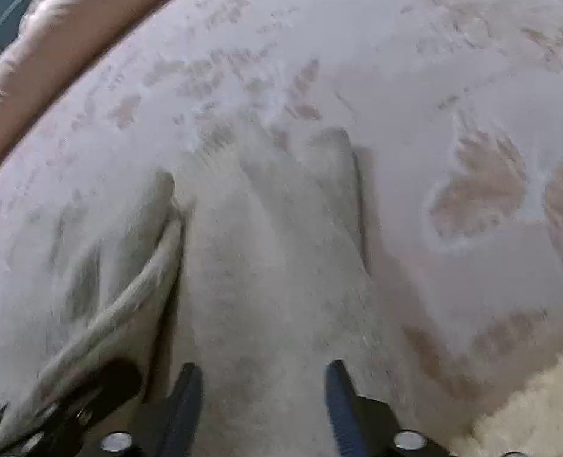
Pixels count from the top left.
more distant: the spot at pixel 345,404 or the spot at pixel 516,41	The spot at pixel 516,41.
camera-nearest of the spot at pixel 302,423 and the spot at pixel 369,428	The spot at pixel 369,428.
sensor-to-spot at pixel 529,177 distance	0.170 m.
the spot at pixel 146,423 camera range	0.081 m.
Distance (the spot at pixel 146,423, the spot at pixel 345,404)	0.053 m.
depth to the spot at pixel 434,414	0.145 m.
the spot at pixel 529,177 → the spot at pixel 369,428 length	0.164 m.
